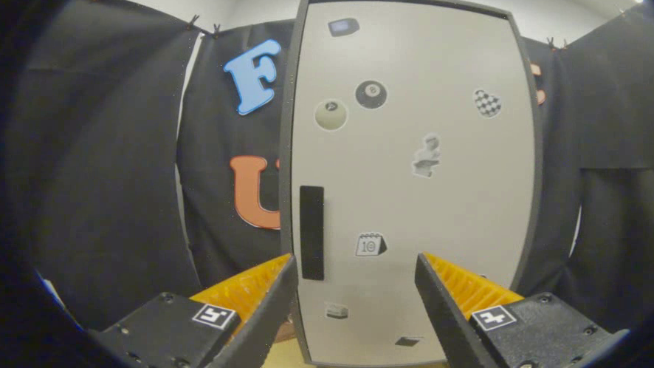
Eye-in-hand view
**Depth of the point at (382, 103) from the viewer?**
324 millimetres

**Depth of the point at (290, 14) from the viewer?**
976 millimetres

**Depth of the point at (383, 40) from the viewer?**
313 millimetres

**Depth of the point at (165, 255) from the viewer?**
849 millimetres

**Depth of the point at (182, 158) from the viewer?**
978 millimetres

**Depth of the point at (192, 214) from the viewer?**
1008 millimetres

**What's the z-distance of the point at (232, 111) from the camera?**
987 millimetres

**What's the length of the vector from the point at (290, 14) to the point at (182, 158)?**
1041 millimetres

